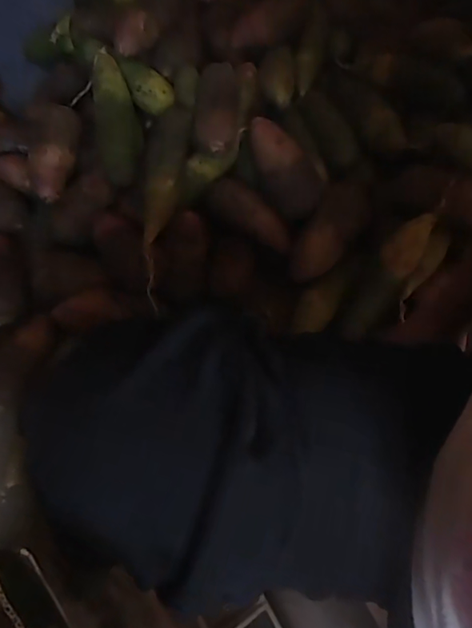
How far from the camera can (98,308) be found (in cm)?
66.3

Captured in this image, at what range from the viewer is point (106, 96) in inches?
28.63

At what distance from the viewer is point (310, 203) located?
70.8 centimetres

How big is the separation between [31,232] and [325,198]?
1.582 ft

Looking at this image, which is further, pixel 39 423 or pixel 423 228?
pixel 423 228

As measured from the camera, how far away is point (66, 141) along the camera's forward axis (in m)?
0.734

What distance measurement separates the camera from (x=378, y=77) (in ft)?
2.527

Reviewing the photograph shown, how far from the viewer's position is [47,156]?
718 millimetres

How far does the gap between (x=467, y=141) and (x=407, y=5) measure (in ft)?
2.203

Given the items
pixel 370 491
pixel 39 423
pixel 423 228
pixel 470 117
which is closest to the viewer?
pixel 39 423

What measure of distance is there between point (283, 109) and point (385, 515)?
26.04 inches

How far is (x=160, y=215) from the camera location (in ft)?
2.152

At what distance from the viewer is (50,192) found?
2.381ft

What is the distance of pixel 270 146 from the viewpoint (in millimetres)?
678

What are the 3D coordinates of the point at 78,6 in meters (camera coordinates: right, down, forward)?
(-0.309, -0.605, 0.952)

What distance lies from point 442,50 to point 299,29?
0.240 metres

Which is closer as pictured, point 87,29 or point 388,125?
point 388,125

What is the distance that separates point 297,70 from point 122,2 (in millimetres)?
403

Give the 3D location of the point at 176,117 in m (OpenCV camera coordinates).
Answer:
(-0.086, -0.284, 0.701)

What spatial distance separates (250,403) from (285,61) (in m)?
0.741

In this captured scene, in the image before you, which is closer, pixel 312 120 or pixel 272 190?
pixel 272 190

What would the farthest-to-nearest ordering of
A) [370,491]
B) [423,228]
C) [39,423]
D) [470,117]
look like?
[470,117] > [423,228] > [370,491] > [39,423]

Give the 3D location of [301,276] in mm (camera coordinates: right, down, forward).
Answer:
(98, -57, 725)
